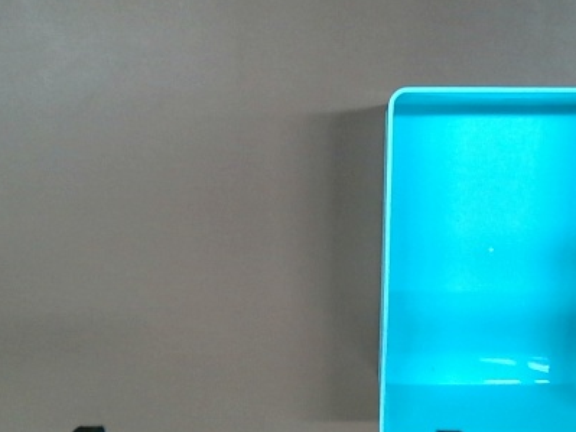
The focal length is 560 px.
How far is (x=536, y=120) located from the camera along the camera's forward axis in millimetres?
545

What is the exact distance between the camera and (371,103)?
0.551 m

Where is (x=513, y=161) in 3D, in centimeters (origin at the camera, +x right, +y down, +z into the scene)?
(22.6, -5.5, 55.2)

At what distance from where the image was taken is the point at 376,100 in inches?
21.68

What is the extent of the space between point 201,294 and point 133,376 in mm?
122

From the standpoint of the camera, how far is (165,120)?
0.566 metres

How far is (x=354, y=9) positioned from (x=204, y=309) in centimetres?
33.8

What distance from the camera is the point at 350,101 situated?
1.812ft

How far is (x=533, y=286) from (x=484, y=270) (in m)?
0.055

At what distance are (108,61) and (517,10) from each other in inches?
15.67

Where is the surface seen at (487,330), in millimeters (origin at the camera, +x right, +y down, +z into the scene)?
(212, 121, 579)

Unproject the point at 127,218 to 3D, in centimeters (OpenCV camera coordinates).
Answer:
(-16.5, 0.3, 58.4)

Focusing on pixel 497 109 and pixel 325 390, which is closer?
pixel 497 109

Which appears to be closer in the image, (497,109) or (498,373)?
(497,109)

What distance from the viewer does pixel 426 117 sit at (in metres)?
0.550

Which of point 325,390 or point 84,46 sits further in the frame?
point 325,390

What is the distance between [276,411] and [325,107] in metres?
0.329

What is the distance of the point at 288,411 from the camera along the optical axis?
1.988 ft

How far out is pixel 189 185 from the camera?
57.5 cm

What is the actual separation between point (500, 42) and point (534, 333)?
0.983ft

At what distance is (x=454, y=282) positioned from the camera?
22.57 inches
